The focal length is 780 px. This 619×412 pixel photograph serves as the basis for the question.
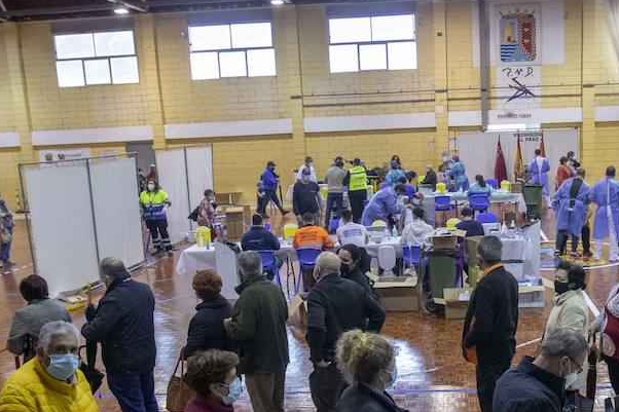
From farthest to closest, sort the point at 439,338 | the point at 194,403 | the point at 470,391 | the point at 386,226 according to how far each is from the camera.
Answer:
the point at 386,226 → the point at 439,338 → the point at 470,391 → the point at 194,403

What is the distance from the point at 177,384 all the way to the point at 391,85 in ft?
62.8

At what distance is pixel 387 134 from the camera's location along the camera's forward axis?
23.1 m

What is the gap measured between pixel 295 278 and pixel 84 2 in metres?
15.0

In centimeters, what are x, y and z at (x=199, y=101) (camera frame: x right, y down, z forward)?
(-309, -300, 2429)

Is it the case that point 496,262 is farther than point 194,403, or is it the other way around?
point 496,262

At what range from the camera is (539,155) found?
2030cm

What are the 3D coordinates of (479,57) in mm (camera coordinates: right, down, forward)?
(4905, -4230, 22342)

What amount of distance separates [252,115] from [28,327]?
18748 mm

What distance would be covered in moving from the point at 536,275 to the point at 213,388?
797cm

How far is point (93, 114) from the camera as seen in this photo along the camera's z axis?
2500 centimetres

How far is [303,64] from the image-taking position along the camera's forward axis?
924 inches

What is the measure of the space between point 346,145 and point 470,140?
163 inches

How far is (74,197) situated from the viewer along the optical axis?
12.5 metres

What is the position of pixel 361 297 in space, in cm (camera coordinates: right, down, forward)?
(37, 64, 540)

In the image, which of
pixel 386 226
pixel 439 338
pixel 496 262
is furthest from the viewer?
pixel 386 226

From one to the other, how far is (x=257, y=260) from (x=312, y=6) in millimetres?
18506

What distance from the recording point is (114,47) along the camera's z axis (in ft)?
81.2

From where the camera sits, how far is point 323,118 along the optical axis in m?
23.4

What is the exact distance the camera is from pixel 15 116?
2574cm

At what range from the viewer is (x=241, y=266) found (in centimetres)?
554

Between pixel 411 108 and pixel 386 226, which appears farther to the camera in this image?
pixel 411 108
